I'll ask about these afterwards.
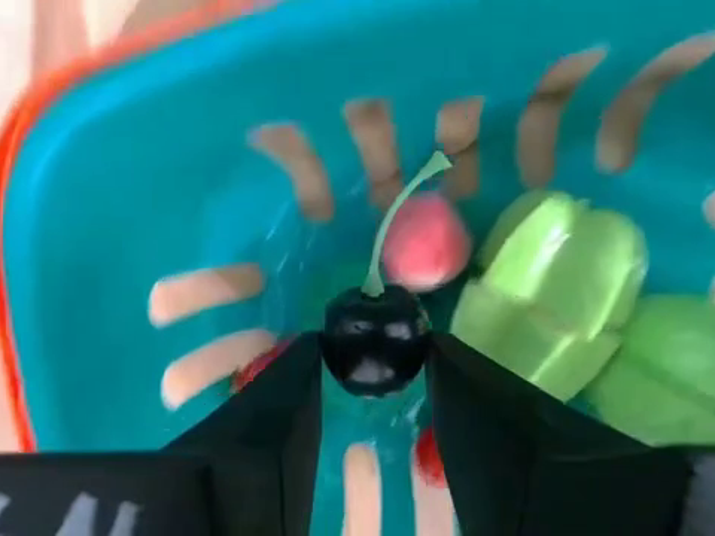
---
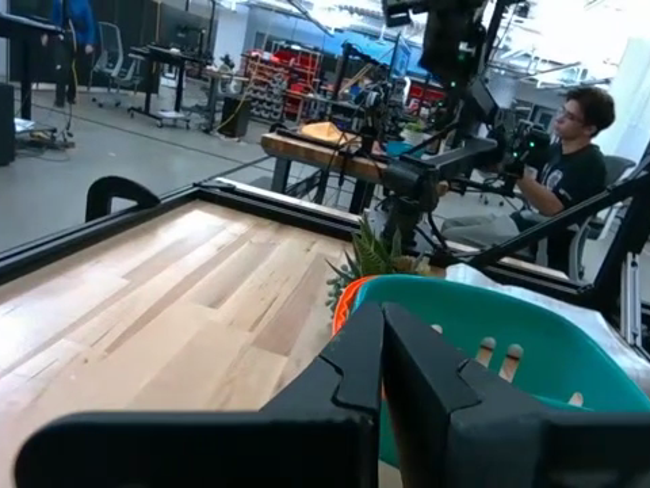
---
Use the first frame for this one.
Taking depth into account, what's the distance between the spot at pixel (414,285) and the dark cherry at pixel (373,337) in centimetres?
5.5 centimeters
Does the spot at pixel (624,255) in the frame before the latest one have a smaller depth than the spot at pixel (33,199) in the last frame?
yes
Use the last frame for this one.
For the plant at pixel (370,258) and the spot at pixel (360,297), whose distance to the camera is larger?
the plant at pixel (370,258)
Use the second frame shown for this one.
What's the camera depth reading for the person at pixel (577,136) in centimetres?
188.5 centimeters
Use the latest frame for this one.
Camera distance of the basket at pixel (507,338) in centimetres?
40.2 centimeters
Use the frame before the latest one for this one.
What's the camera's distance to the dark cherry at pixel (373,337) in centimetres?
9.9 centimeters
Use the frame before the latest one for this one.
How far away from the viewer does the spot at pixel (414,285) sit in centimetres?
15.2 centimeters
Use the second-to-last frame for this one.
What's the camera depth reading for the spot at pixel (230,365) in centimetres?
17.7 centimeters
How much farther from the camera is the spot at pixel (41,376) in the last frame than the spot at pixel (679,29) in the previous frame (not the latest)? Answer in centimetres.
22.2 centimeters
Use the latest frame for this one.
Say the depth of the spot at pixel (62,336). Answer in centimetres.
37.3 centimeters
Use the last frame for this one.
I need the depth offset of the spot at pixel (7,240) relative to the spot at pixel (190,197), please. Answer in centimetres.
146.6 centimeters
